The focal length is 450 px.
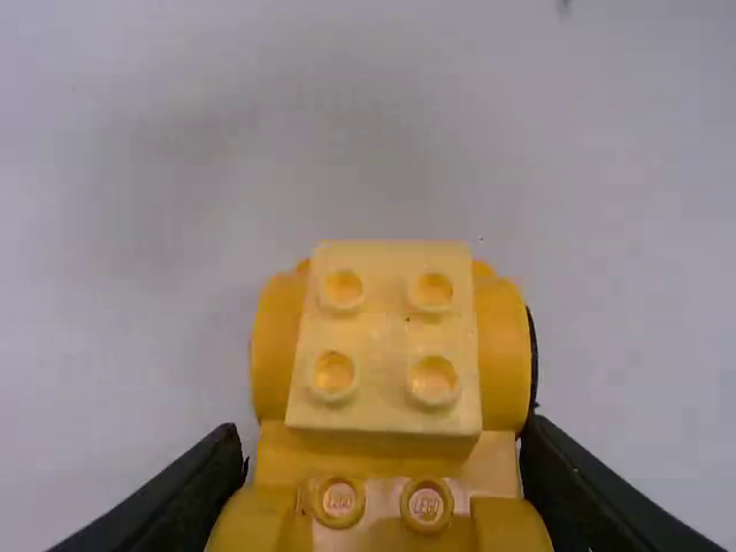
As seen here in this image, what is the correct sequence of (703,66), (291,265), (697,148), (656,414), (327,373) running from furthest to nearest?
(703,66) > (697,148) > (291,265) > (656,414) > (327,373)

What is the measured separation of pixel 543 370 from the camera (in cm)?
11.8

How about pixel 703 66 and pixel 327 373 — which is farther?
pixel 703 66

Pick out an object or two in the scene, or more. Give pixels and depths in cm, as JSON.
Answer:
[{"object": "wheeled yellow chassis", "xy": [505, 358], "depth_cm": 8.4}, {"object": "pale-yellow four-stud brick", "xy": [388, 301], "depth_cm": 8.1}]

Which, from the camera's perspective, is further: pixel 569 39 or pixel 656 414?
pixel 569 39

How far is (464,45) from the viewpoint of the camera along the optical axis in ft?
0.660

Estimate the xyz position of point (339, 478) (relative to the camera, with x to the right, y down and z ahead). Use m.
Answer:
(-0.007, 0.034, 0.077)

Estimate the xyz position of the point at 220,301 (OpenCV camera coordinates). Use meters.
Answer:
(-0.046, 0.006, 0.132)

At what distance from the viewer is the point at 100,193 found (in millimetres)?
157

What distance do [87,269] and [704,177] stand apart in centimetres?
20.7

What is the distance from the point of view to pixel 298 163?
16.2cm

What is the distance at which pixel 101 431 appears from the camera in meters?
0.112

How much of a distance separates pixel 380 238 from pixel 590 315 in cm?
6.6

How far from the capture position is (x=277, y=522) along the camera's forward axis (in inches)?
2.82

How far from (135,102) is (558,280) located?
17.9cm

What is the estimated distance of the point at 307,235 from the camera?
0.473 ft

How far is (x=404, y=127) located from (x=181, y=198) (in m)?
0.085

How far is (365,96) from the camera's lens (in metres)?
0.183
